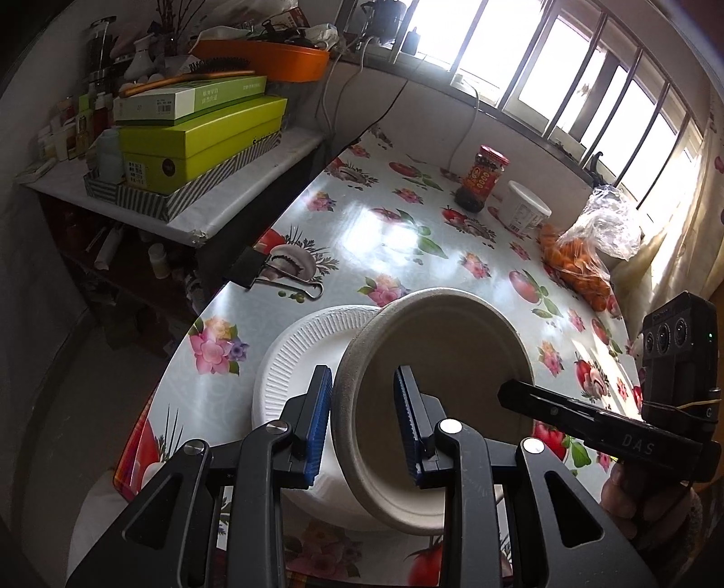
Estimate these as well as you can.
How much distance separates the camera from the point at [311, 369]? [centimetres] 20cm
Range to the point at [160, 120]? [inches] 9in
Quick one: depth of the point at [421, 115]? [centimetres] 54cm
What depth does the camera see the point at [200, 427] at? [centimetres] 15cm
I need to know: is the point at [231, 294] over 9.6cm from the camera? yes
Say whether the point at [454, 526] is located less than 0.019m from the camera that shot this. no
